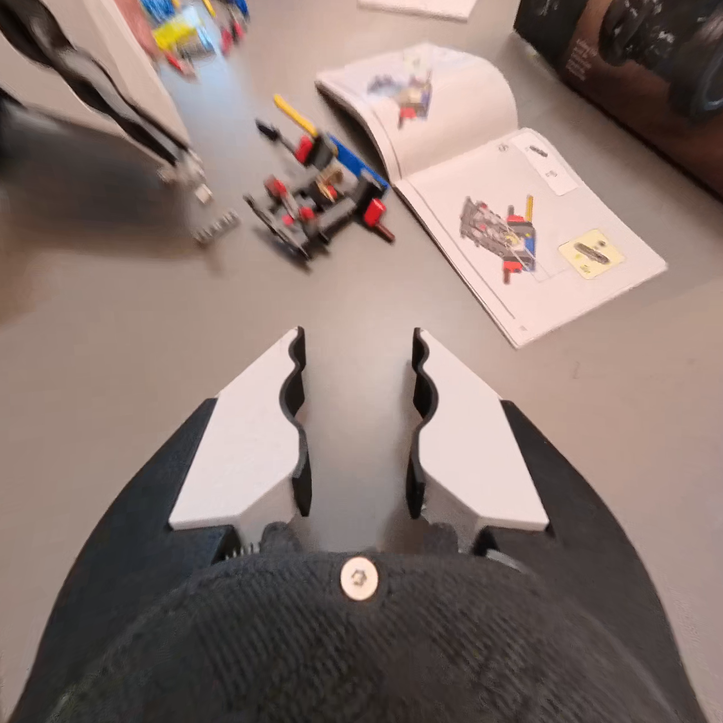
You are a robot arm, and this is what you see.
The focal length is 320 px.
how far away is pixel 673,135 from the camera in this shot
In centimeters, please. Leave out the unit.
19.6

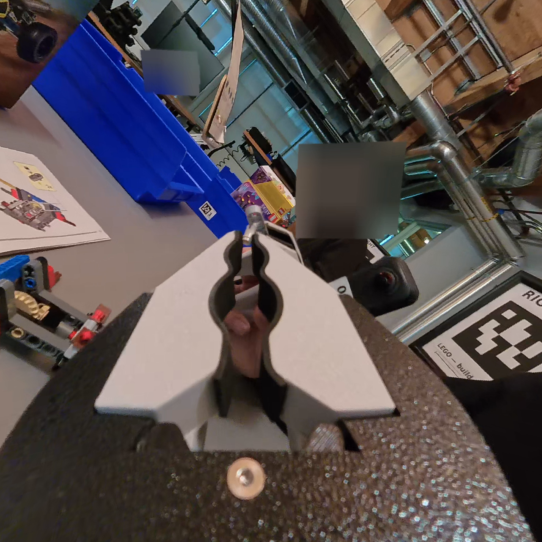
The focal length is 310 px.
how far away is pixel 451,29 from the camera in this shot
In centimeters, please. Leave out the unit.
338.2

